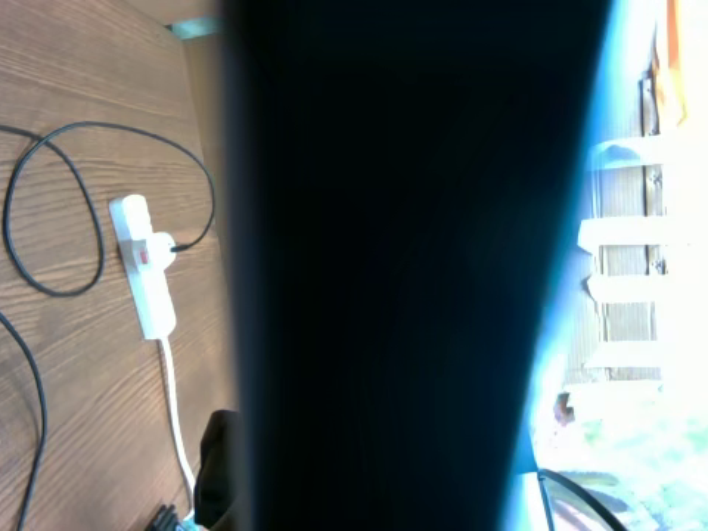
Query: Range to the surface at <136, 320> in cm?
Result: roughly 65.1 centimetres
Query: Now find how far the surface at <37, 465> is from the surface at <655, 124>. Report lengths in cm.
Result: roughly 108.2 centimetres
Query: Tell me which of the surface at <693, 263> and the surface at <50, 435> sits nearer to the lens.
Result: the surface at <50, 435>
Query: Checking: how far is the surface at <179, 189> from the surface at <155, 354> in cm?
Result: roughly 30.5 centimetres
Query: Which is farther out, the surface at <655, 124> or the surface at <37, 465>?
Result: the surface at <655, 124>
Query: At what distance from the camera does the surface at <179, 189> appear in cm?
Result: roughly 83.6 centimetres
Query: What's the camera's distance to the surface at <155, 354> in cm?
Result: roughly 69.2 centimetres
